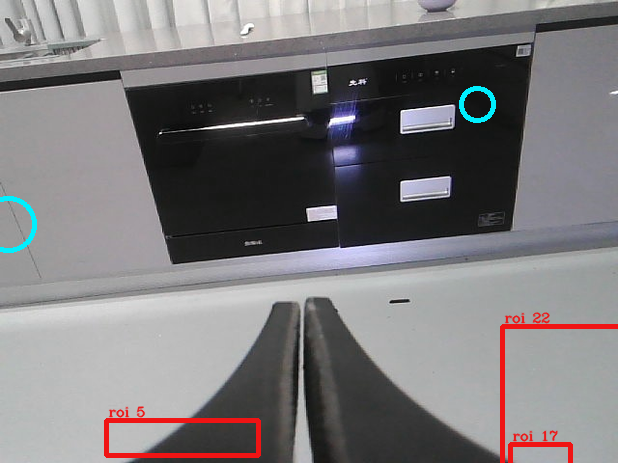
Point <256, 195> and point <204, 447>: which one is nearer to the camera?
point <204, 447>
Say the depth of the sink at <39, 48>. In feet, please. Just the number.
5.6
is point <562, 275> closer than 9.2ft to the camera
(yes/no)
yes
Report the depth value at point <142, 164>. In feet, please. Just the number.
4.8
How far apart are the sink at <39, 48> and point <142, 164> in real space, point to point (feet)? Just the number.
2.1
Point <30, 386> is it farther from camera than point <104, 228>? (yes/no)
no
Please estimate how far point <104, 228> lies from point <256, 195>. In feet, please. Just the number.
1.7
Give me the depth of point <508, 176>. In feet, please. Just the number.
5.0
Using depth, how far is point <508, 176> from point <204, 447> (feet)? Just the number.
5.4
